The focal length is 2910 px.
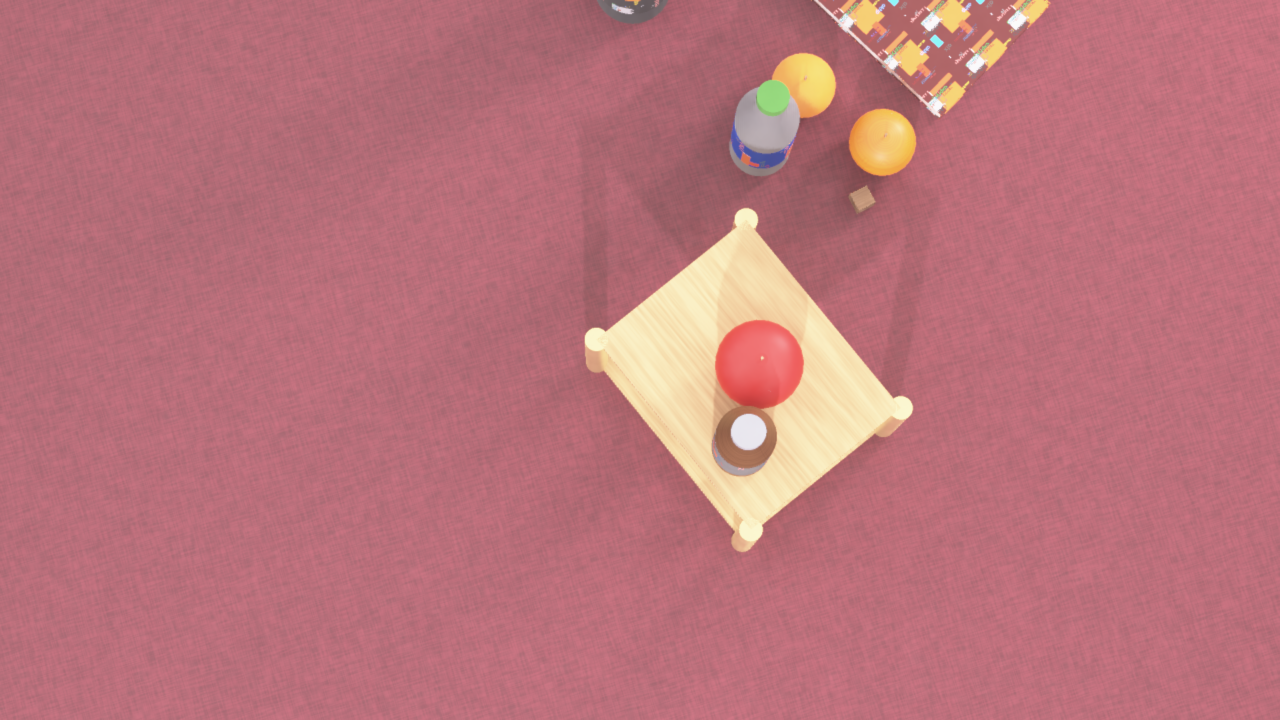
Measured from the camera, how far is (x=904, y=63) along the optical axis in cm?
284.7

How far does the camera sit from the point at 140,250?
2.834 m

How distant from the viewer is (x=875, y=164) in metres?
2.805

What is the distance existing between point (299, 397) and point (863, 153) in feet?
1.946

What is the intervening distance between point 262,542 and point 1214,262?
0.964 m

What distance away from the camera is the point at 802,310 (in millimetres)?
2665

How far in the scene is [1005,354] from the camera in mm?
2831

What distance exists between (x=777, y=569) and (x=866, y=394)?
23.7cm

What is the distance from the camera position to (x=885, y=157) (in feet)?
9.182

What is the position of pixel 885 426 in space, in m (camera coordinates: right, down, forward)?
(0.231, 0.062, 2.737)

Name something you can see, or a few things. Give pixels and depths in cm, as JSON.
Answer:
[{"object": "block", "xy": [861, 199], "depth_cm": 282.9}]

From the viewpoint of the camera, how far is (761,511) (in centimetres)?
264.2

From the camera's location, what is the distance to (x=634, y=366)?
8.716ft

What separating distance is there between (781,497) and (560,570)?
27.0 centimetres

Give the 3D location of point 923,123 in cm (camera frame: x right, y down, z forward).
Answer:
(27.8, -23.2, 285.8)
